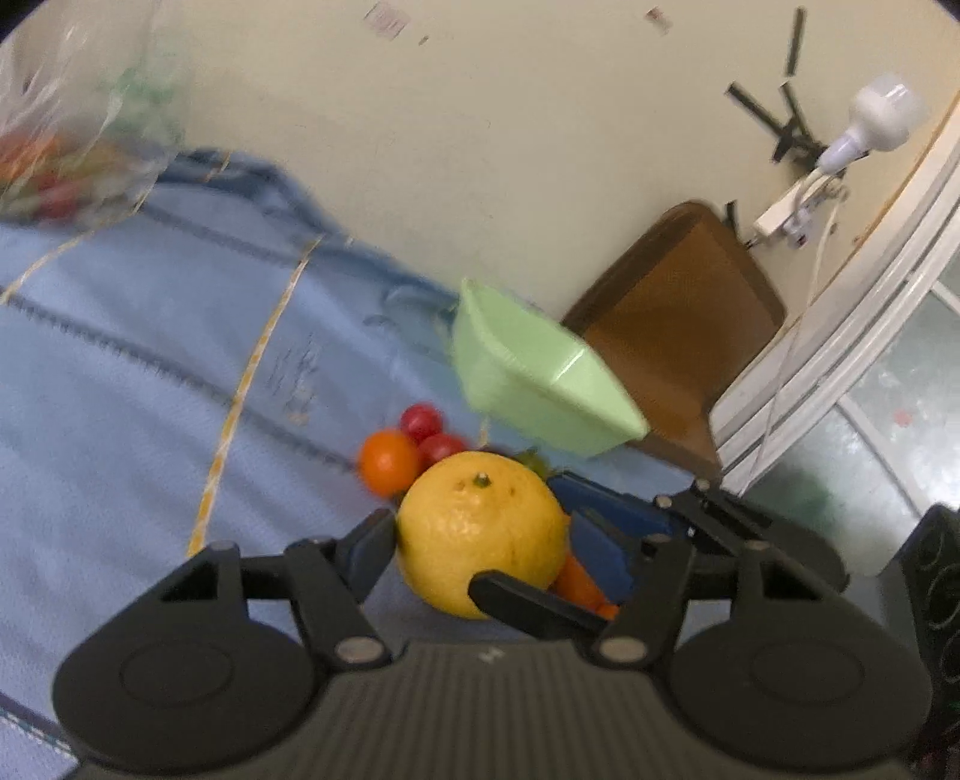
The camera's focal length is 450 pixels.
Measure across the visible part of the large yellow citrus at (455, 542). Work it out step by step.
Actual size ~ 5.9 cm
Edge pixels: (400, 568), (553, 496)
Apparent size = sqrt((553 - 400)**2 + (568 - 496)**2) = 169 px
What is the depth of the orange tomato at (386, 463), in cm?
21.0
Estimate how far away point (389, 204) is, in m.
0.378
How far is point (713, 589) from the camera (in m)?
0.084
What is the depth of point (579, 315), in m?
0.502
